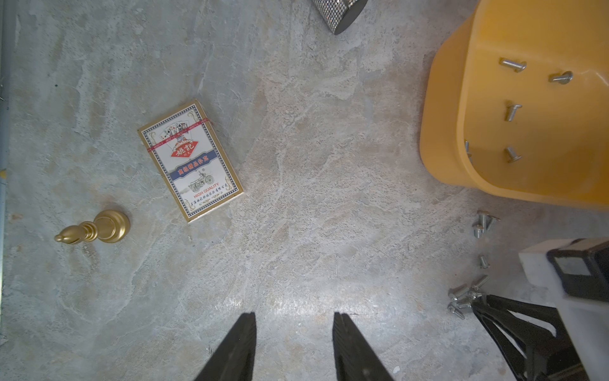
the glittery silver tube distance from fingertips: 21.8 cm
end effector tip to the box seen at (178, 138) distance: 17.0 cm
